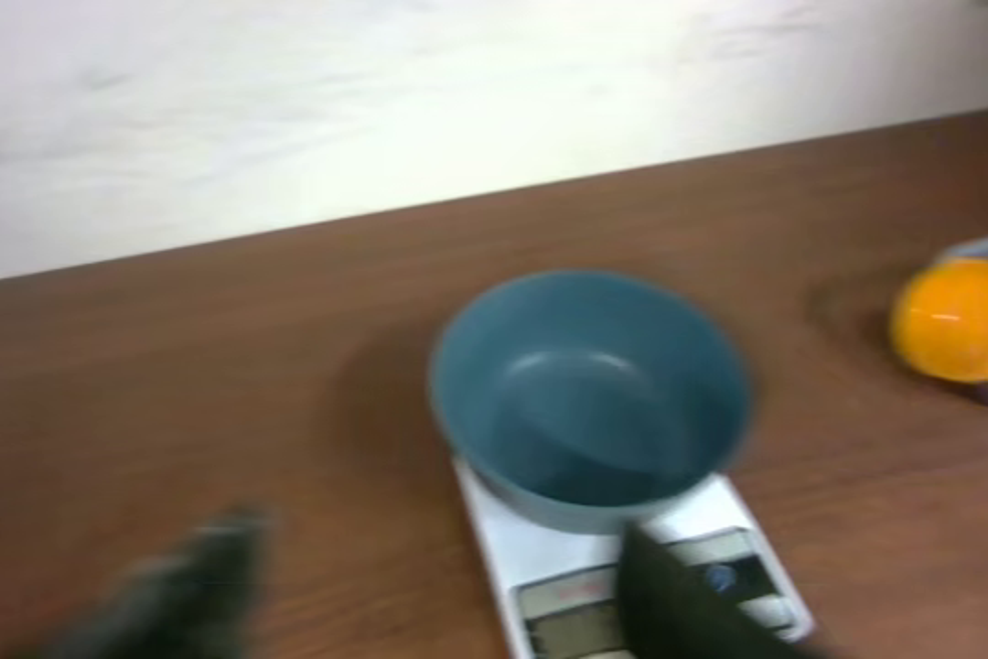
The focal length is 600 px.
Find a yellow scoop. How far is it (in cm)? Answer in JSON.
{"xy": [961, 308], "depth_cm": 31.5}
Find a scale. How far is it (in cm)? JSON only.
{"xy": [549, 566], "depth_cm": 33.1}
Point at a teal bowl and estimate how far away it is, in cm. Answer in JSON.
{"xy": [591, 385], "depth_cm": 39.9}
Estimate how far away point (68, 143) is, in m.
0.524
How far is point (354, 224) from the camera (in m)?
0.624
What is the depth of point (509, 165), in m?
0.640
